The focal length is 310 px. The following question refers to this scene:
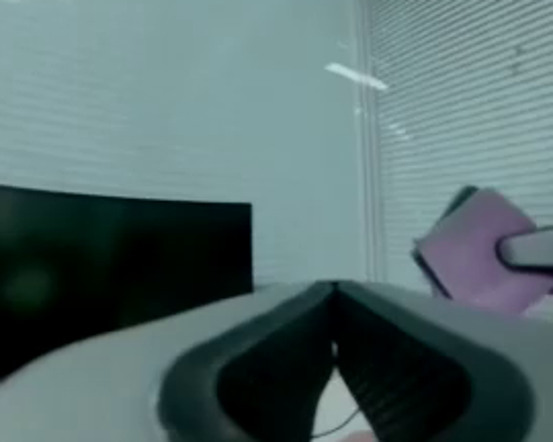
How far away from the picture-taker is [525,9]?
0.487 metres

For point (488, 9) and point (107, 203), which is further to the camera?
point (488, 9)

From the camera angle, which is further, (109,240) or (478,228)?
(109,240)

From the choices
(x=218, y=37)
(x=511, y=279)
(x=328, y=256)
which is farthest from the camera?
(x=328, y=256)

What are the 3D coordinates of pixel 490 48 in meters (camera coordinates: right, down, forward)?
(0.549, -0.417, 0.588)

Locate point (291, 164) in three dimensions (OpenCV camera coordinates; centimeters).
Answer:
(4.1, -15.3, 84.5)

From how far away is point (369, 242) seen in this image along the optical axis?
0.961 meters

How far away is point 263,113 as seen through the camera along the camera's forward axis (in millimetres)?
796

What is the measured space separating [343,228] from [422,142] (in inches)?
13.79

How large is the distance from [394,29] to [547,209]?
2.390 ft

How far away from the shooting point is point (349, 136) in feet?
3.085

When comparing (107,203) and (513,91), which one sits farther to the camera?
(513,91)

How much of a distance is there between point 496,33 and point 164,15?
2.839ft

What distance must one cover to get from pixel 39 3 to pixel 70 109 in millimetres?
267

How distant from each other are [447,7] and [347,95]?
0.427 meters

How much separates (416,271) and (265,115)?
611 millimetres

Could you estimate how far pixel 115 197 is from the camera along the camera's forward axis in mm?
474

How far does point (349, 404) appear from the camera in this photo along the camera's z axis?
29.21 inches

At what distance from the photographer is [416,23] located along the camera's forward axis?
762 millimetres

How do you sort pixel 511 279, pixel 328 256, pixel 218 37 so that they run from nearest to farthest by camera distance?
pixel 511 279 → pixel 218 37 → pixel 328 256

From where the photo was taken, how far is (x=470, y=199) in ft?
0.860

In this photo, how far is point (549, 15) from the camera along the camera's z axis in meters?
0.444

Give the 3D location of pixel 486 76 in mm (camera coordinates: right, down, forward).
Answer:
(535, -343, 615)
